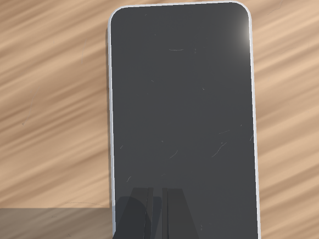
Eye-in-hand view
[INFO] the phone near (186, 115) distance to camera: 12 centimeters.
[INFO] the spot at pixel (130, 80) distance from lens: 12 centimeters.
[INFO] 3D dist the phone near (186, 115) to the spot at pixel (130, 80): 3 centimeters.
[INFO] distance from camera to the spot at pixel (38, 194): 13 centimeters.
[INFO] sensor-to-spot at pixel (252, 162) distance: 11 centimeters.
